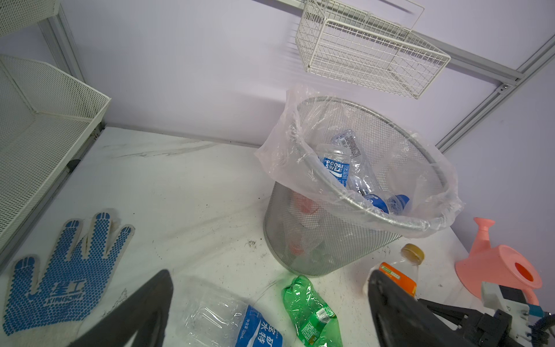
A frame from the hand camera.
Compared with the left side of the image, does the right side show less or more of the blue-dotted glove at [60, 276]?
Less.

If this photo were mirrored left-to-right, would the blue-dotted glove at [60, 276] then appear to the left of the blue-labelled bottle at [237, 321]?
No.

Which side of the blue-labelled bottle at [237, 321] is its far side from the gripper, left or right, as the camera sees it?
Left.

